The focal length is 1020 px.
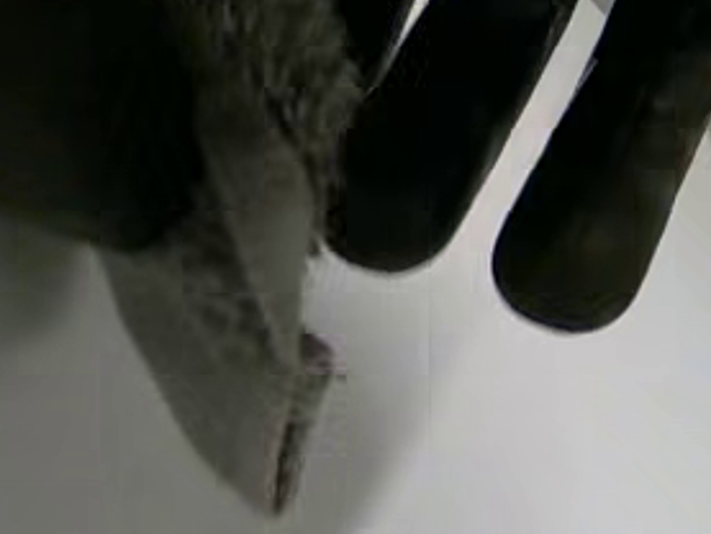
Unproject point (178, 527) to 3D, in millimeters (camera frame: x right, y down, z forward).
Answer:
(-24, 36, 135)

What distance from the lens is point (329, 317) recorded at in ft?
0.635

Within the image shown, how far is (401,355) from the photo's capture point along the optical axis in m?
0.202

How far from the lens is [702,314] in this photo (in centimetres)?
34.6

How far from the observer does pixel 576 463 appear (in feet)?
0.723

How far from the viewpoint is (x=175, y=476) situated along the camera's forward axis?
0.141 metres

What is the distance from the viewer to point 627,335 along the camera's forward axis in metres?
0.287

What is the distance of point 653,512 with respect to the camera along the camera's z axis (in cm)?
23.0

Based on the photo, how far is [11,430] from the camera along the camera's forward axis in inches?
4.95

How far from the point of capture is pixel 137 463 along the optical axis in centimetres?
13.7

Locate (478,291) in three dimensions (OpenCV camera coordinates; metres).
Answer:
(0.029, 0.006, 0.244)
